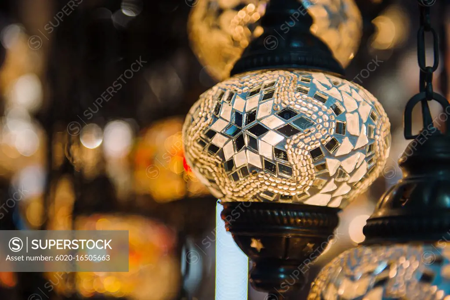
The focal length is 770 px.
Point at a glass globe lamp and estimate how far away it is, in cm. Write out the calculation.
Pixel: (287, 138)
Endpoints: (185, 136), (388, 140)
Apparent size = sqrt((388 - 185)^2 + (140 - 136)^2) = 203 px
Actual size: about 12.5 cm
Depth = focal length * actual size / apparent size = 770 * 12.5 / 203 = 47.4 cm
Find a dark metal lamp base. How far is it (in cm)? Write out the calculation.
Pixel: (280, 240)
Endpoints: (226, 229), (324, 248)
Apparent size = sqrt((324 - 226)^2 + (248 - 229)^2) = 100 px
Actual size: about 6.4 cm
Depth = focal length * actual size / apparent size = 770 * 6.4 / 100 = 49.3 cm
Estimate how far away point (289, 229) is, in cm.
48.9
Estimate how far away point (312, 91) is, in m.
0.469
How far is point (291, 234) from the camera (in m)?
0.492
